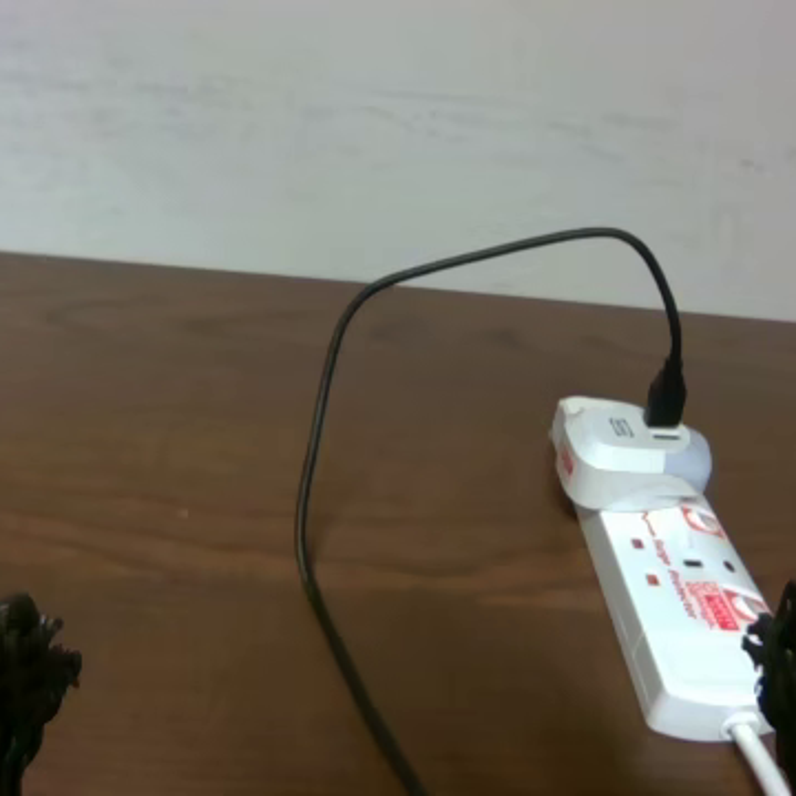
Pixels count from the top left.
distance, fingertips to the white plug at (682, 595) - 24.6 cm
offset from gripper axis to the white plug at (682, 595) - right 12.1 cm and down 13.2 cm
